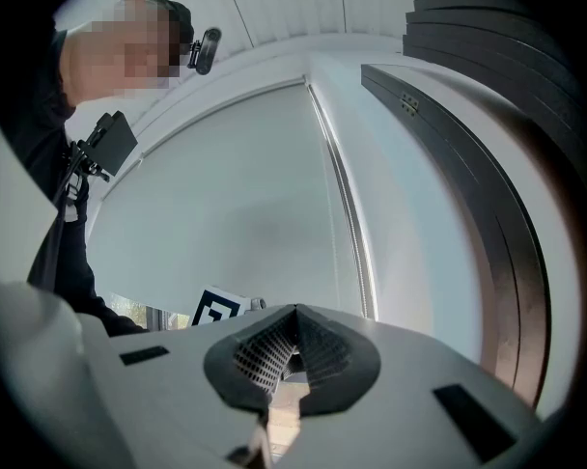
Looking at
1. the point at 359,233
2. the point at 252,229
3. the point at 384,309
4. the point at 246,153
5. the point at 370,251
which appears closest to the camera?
the point at 384,309

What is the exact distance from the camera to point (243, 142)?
632 millimetres

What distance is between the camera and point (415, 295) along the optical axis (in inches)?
5.95

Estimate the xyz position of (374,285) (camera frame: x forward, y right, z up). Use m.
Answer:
(0.325, 0.201, -0.127)

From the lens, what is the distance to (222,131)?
71.7 cm

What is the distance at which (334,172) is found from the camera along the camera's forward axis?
0.470 metres

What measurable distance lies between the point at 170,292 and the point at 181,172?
66.3 cm

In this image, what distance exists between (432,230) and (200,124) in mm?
1414

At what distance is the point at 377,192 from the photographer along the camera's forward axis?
0.828ft

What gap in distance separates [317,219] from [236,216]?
291 mm

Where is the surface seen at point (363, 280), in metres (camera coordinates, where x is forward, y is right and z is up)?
(0.359, 0.187, -0.123)

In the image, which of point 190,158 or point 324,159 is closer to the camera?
point 324,159

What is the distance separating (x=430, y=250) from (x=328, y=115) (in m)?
0.674

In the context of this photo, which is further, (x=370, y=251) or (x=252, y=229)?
(x=252, y=229)

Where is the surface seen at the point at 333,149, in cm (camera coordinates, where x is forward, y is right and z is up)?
(50.0, 15.2, 32.6)

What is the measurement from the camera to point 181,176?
68.6cm

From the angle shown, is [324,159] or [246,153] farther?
[246,153]

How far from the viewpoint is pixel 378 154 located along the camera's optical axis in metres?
0.211

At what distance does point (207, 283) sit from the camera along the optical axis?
0.466 meters

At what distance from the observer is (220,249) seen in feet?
1.601

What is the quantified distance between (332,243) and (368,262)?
110 mm

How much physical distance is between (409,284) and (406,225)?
0.083 metres

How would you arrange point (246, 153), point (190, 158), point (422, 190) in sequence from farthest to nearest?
point (190, 158) → point (246, 153) → point (422, 190)
